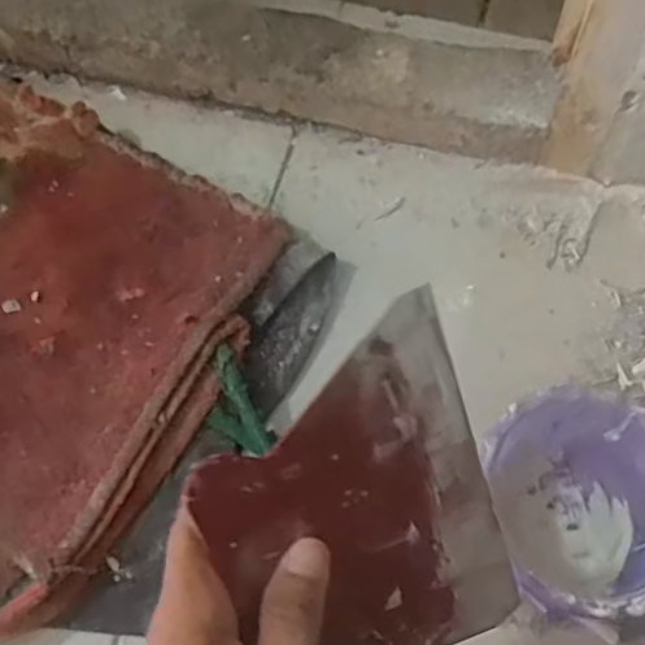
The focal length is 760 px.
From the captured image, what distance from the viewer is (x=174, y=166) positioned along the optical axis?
1.882 feet

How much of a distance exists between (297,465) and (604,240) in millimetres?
345

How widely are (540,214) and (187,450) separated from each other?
0.299 meters

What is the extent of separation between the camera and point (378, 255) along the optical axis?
0.545 m

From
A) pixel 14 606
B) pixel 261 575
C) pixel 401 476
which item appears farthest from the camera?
pixel 14 606

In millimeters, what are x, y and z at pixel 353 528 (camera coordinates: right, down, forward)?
(13, 84, 303)

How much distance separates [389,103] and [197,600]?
0.390 m

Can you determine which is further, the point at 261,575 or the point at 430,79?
the point at 430,79

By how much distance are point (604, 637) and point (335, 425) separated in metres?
0.264

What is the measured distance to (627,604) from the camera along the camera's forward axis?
38.5 cm

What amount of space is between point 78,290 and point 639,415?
37.1 centimetres

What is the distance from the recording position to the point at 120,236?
0.536m

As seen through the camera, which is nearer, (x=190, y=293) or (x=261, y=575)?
(x=261, y=575)

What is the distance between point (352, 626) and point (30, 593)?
8.90 inches

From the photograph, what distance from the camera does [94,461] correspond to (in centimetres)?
47.5

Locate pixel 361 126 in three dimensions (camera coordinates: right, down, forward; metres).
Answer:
(0.029, -0.144, 0.566)

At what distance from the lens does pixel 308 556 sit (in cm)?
28.5

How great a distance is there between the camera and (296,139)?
588 mm

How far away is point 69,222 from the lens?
1.783 ft

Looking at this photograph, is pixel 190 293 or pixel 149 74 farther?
pixel 149 74

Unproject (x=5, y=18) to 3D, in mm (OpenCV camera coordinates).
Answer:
(-232, -223, 585)

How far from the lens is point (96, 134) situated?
1.864 feet

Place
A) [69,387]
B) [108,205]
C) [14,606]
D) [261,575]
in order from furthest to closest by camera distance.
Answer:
[108,205]
[69,387]
[14,606]
[261,575]
